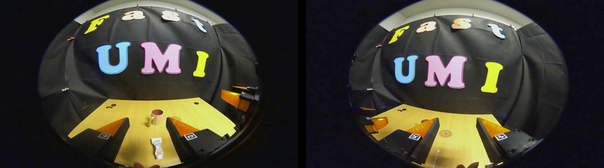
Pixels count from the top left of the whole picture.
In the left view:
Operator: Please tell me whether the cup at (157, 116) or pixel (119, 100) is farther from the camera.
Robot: Pixel (119, 100).
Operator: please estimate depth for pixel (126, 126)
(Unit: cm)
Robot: 12 cm.
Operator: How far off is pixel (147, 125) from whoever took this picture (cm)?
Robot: 43 cm.
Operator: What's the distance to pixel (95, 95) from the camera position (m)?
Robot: 0.68 m.
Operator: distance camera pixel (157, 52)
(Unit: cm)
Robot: 56 cm.
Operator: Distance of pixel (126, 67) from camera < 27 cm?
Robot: Nope.
